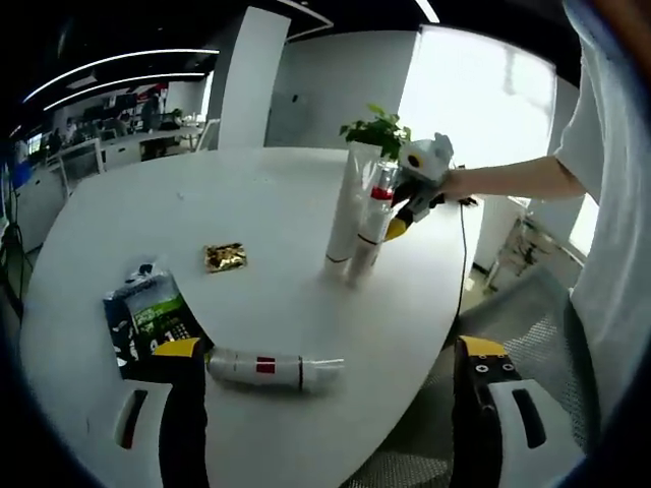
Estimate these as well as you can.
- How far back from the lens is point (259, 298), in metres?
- 0.251 m.
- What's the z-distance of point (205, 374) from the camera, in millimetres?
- 150 mm.
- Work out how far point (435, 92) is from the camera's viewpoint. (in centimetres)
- 178.8 cm.
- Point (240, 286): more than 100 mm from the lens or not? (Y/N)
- Y.
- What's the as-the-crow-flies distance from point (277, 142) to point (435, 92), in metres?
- 2.652 m.
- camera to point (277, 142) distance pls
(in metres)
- 3.375 m.
